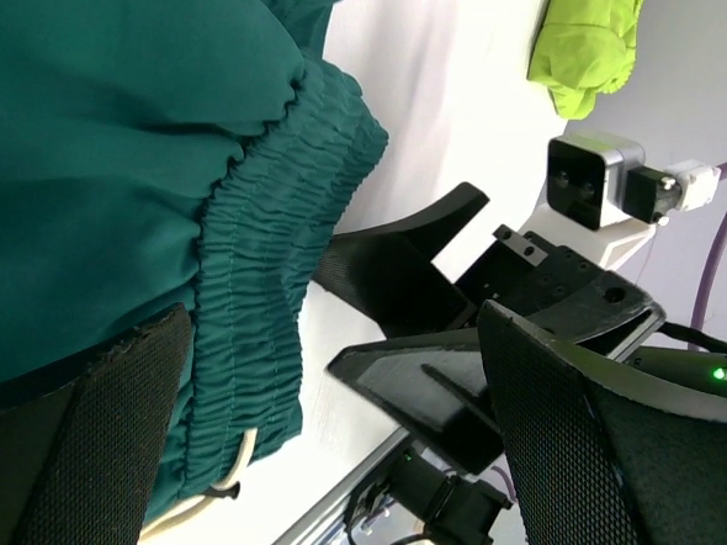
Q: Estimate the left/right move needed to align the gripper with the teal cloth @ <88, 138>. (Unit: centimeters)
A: 5.6 cm to the left.
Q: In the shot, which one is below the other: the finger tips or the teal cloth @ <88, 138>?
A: In the shot, the finger tips are below the teal cloth @ <88, 138>.
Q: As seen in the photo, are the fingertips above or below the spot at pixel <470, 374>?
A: In the photo, the fingertips are above the spot at pixel <470, 374>.
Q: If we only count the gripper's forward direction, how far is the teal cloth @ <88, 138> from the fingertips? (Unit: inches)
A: Estimated 0.4 in.
